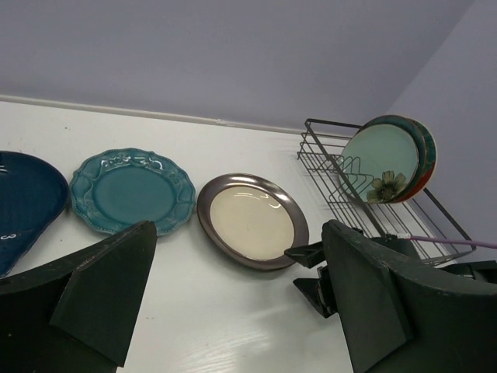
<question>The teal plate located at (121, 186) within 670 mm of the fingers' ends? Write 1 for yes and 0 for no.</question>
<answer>1</answer>
